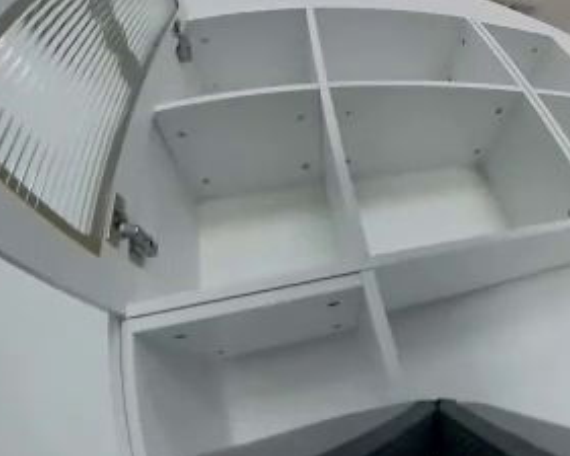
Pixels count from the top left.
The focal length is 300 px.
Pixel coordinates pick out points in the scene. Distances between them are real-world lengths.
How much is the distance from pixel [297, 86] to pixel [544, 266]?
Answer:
about 59.6 centimeters
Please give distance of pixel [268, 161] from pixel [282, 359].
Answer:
about 37.1 centimeters
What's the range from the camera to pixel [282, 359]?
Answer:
about 53.5 centimeters
